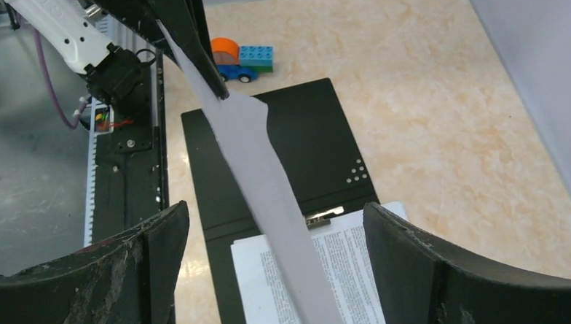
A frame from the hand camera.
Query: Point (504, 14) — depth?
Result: About 66.2 centimetres.
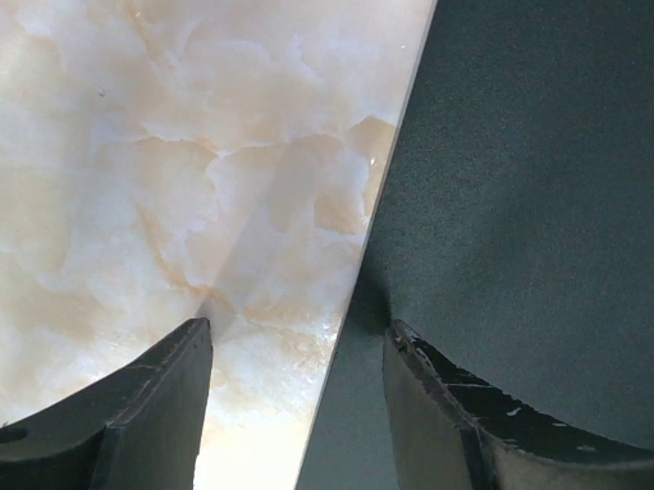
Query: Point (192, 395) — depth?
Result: About 12.2 centimetres.
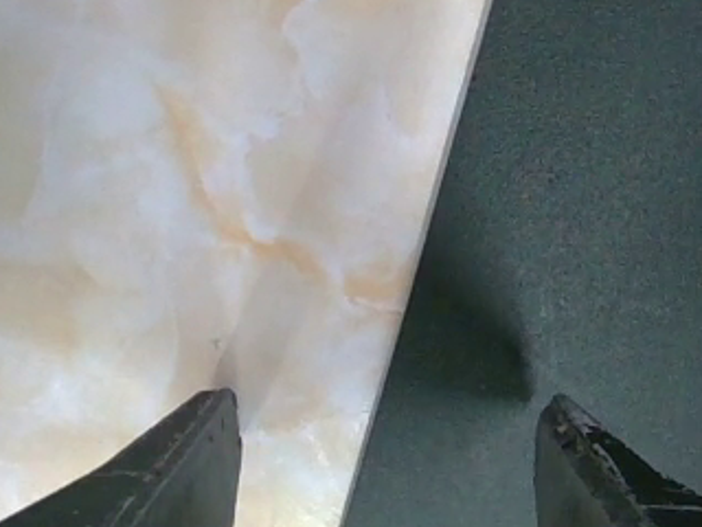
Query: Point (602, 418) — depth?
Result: About 16.1 centimetres.
